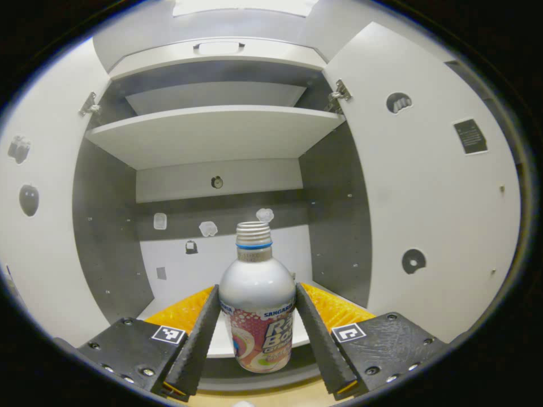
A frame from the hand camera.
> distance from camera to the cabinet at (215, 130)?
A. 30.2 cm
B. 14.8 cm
A
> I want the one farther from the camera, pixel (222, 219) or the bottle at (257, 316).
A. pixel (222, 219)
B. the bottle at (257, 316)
A
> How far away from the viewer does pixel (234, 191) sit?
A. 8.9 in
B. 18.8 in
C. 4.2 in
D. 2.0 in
B
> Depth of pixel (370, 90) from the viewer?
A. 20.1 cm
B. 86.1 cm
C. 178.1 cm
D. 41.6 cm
A
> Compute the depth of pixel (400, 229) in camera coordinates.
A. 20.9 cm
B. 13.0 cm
A
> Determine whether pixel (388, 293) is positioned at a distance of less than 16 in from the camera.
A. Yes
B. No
A
